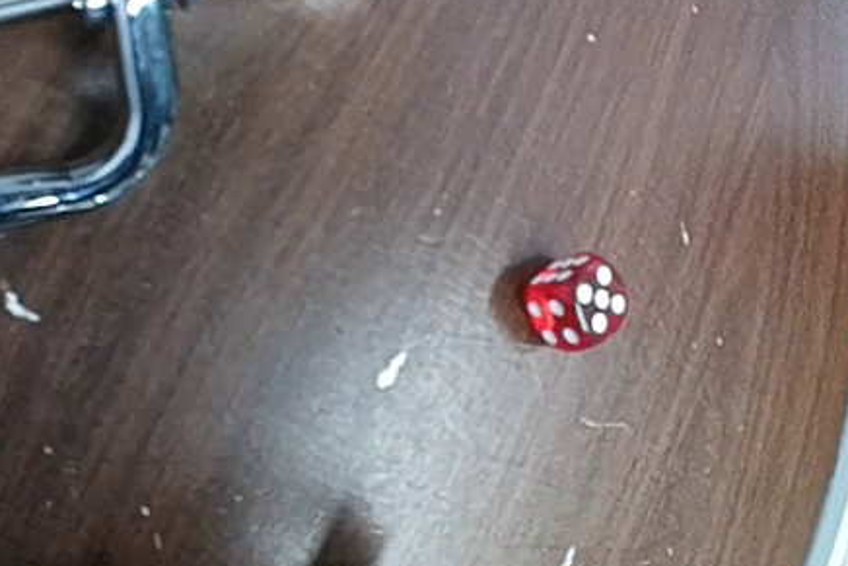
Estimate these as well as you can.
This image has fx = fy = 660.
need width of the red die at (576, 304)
21 mm
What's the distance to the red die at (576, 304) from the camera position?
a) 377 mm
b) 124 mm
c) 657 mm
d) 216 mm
b)
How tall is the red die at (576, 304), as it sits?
16 mm
